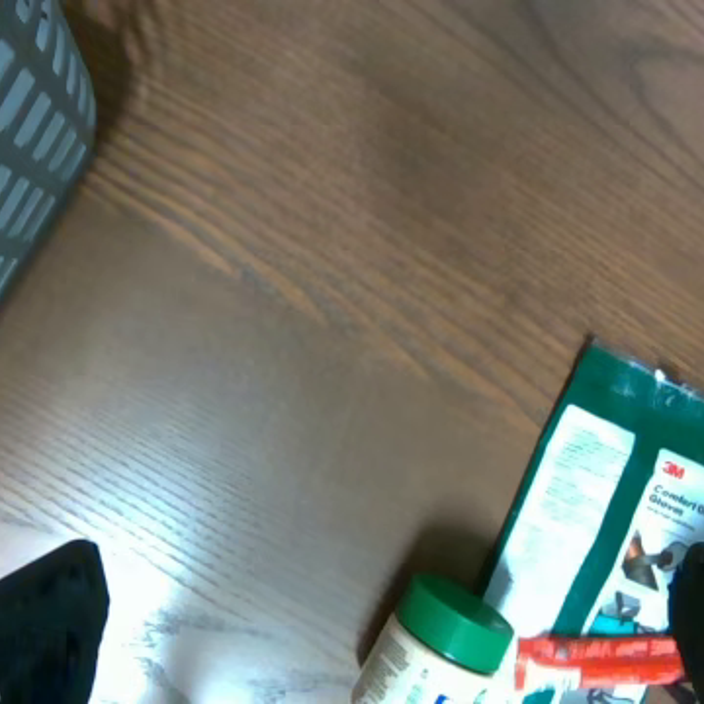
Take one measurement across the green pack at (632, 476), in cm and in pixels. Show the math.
Real size ≈ 17.9 cm
Opposite edges: (555, 634), (678, 385)
Size in the image = √((678 − 555)² + (634 − 385)²) = 278 px
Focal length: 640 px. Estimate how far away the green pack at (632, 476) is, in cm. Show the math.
Distance = focal length × real size ÷ size in the image = 640 × 17.9 ÷ 278 = 41.2 cm
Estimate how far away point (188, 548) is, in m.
0.38
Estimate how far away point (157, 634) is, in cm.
37.6
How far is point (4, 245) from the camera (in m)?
0.30
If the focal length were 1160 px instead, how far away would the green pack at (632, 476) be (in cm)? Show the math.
Distance = focal length × real size ÷ size in the image = 1160 × 17.9 ÷ 278 = 74.7 cm
